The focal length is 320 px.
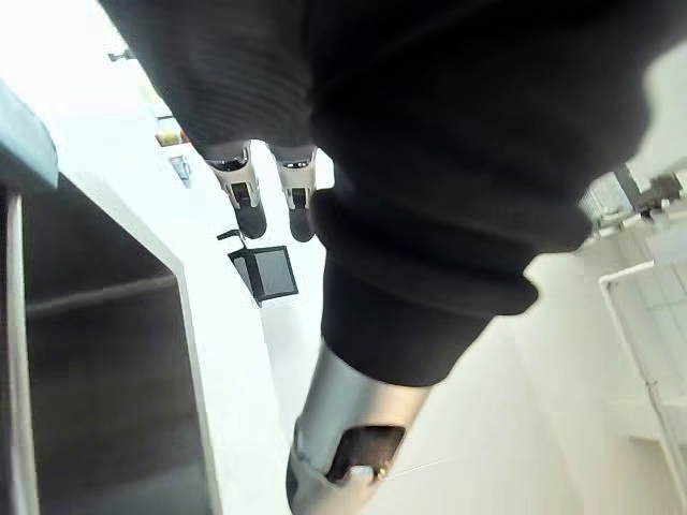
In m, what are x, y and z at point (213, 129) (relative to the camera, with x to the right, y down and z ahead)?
(-0.038, -0.037, 0.088)

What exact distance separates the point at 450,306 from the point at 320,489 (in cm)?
5.6

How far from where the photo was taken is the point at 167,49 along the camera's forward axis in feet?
0.204

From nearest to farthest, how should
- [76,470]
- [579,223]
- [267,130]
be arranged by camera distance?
1. [579,223]
2. [267,130]
3. [76,470]

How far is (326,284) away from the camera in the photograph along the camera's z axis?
7.3 cm

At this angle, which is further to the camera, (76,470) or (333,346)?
(76,470)

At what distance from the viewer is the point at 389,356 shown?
0.216 feet

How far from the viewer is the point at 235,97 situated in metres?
0.077

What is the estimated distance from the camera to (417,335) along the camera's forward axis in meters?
0.065

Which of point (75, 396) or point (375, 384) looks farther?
point (75, 396)

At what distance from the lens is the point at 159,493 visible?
17.9cm

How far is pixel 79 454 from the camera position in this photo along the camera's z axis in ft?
0.607

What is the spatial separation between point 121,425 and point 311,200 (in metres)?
0.213

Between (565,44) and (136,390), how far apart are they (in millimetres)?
253

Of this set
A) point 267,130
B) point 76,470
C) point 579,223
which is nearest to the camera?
point 579,223

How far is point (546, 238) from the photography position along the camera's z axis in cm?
6.0

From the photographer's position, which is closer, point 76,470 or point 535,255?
point 535,255

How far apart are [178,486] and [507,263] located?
21.3cm

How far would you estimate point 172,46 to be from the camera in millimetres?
62

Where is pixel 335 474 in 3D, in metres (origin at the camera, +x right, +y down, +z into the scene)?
(-0.004, 0.048, 0.076)

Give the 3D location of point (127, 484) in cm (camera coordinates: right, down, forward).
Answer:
(-12.9, 12.4, 18.3)

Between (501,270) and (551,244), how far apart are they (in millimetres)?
11

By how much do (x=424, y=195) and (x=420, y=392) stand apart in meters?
0.044
